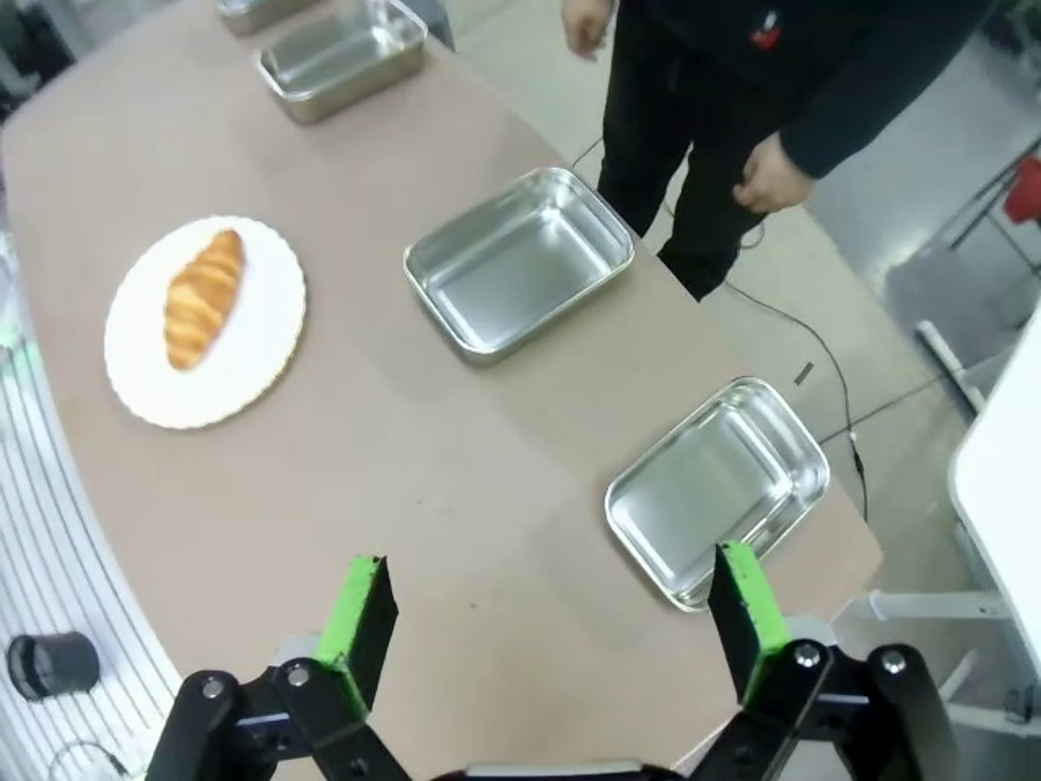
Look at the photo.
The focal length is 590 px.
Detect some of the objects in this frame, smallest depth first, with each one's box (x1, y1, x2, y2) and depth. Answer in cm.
- croissant: [164, 229, 244, 371]; 48.1 cm
- silver metal tray: [605, 377, 830, 612]; 50.6 cm
- white plate: [104, 216, 306, 430]; 50.7 cm
- red object: [750, 10, 781, 50]; 51.9 cm
- white table: [950, 312, 1041, 677]; 53.5 cm
- silver metal tray: [405, 168, 634, 363]; 54.6 cm
- silver metal tray: [257, 0, 428, 124]; 61.6 cm

